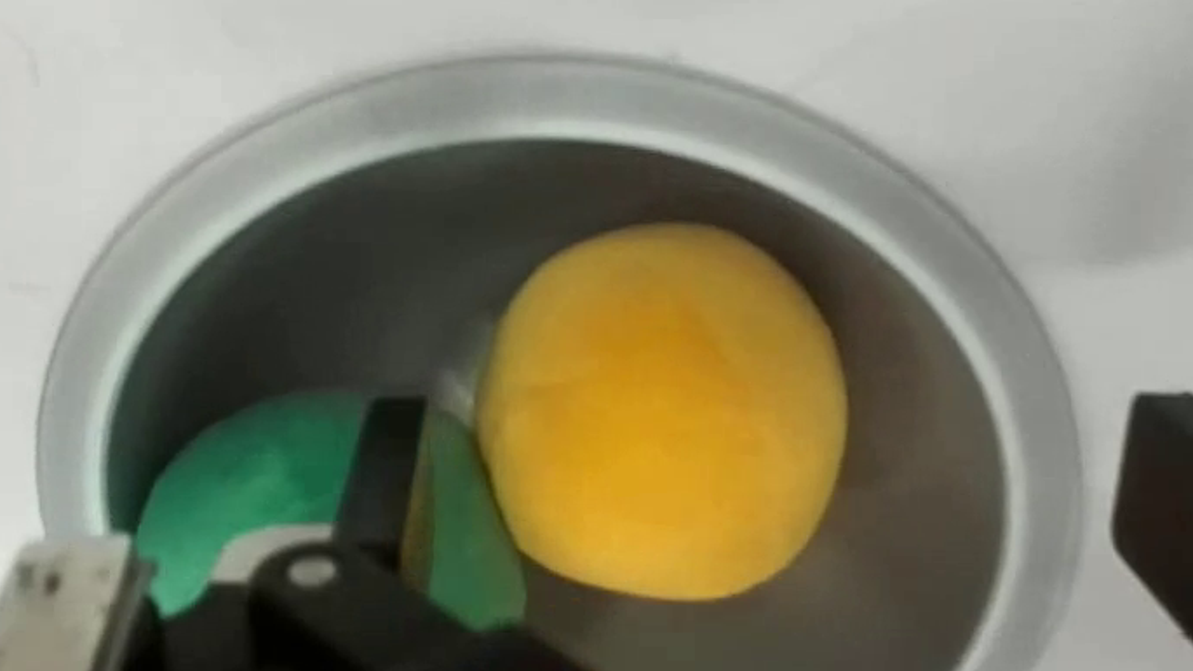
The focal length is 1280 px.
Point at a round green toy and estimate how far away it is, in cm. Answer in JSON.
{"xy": [256, 474], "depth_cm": 19.5}
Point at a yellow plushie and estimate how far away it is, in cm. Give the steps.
Position in the image: (660, 393)
Opposite edges: (486, 374), (842, 445)
Size in the image = √((842 − 486)² + (445 − 374)²) = 363 px
Actual size ≈ 5.6 cm
Depth = focal length × actual size / size in the image = 1280 × 5.6 / 363 = 19.7 cm
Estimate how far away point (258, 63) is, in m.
0.172
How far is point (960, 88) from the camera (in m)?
0.165
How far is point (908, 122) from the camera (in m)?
0.168
